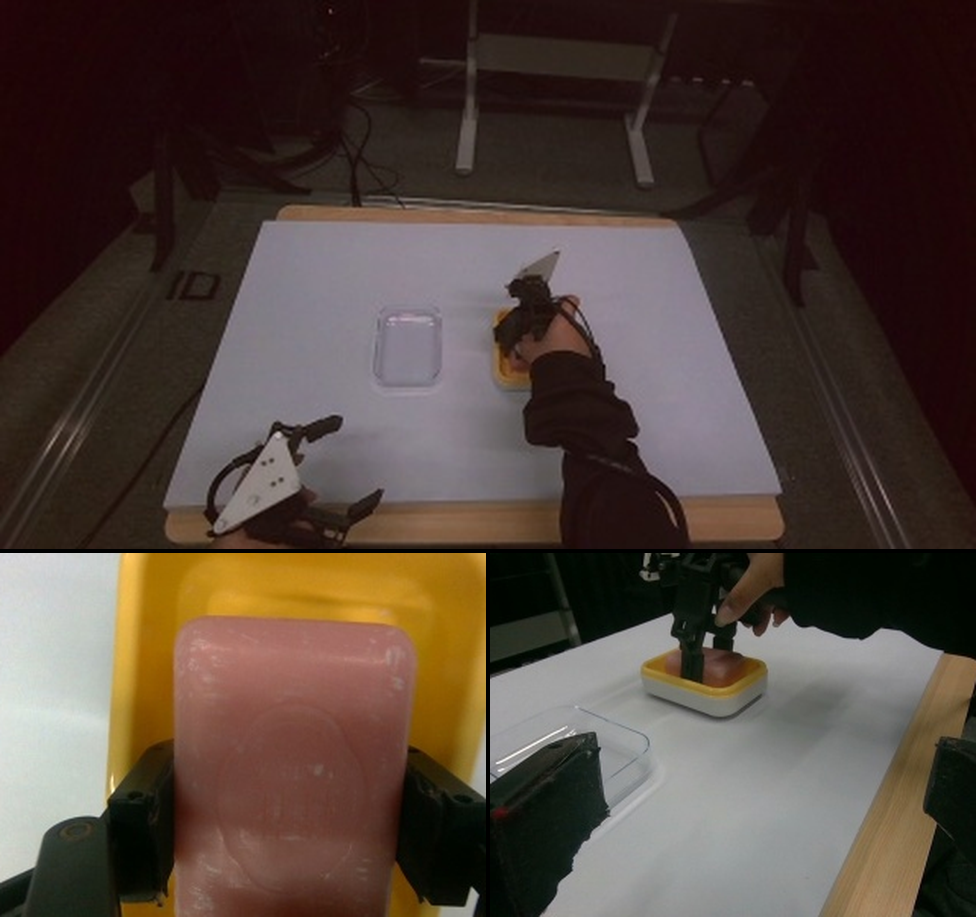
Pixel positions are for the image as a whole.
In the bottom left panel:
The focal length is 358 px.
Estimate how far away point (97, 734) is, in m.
0.127
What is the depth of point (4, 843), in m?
0.138
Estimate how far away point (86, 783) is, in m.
0.131
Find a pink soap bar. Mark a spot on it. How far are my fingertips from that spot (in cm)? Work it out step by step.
Where the fingertips would meet: pixel (271, 776), depth ≈ 11.2 cm
Pink soap bar: pixel (294, 775), depth ≈ 6.8 cm
Ahead = object depth − fingertip depth = 6.8 − 11.2 = -4.4 cm
Right of the fingertips ≈ 0.1 cm
Down from the fingertips ≈ -0.4 cm
Distance = √(ahead² + right² + down²) = √((-4.4)² + 0.1² + (-0.4)²) = 4.4 cm
